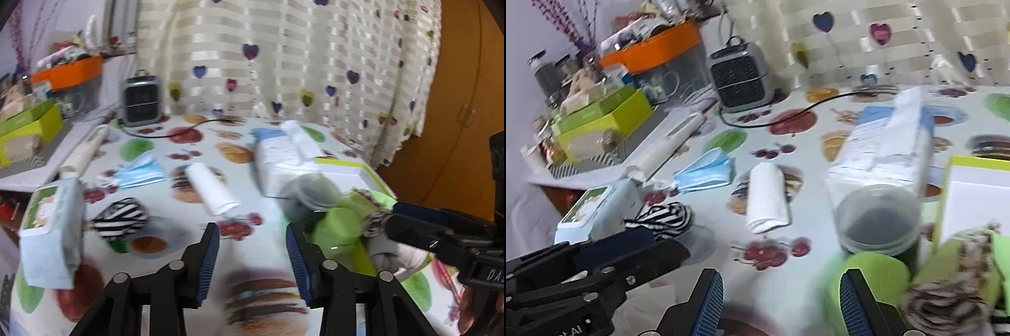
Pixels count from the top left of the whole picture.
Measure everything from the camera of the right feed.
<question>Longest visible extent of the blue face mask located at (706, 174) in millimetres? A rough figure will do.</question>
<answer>91mm</answer>
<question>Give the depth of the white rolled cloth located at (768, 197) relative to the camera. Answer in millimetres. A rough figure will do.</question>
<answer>349mm</answer>
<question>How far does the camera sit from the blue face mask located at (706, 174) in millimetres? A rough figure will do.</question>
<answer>424mm</answer>
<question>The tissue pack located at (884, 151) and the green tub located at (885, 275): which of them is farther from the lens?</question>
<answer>the tissue pack</answer>
